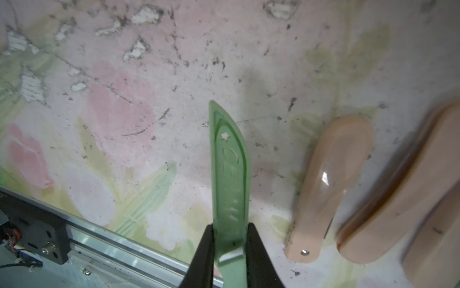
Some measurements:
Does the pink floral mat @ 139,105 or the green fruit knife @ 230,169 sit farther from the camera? The farther one is the pink floral mat.
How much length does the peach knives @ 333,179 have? I'd put the peach knives @ 333,179 at 100 mm.
